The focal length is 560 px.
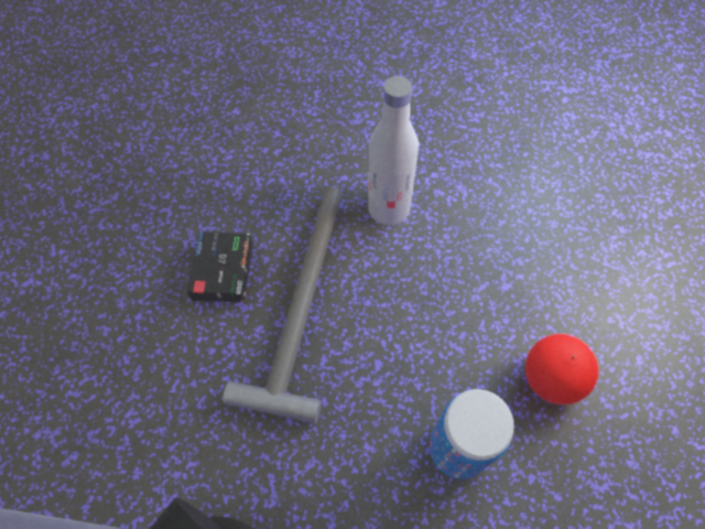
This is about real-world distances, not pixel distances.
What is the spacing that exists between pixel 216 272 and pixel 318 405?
0.710 feet

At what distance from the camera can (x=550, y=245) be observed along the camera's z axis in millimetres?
772

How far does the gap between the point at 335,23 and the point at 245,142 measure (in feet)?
0.975

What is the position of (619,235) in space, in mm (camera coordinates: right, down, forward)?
(376, -41, 777)

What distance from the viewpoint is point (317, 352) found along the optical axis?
70.5 cm

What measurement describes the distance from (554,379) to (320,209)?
14.76 inches

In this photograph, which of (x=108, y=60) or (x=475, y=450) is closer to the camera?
(x=475, y=450)

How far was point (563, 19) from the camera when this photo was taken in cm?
98.7

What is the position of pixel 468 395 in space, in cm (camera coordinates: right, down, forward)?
(11.3, 12.7, 54.5)

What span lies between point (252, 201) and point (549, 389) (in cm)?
47.1

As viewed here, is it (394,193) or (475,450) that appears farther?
(394,193)

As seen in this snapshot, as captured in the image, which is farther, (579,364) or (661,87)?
(661,87)

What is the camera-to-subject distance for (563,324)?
0.716m

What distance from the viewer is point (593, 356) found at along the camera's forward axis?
62.9 cm

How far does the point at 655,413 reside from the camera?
661 millimetres

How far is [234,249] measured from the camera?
2.439 feet

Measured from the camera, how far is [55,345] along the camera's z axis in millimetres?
716
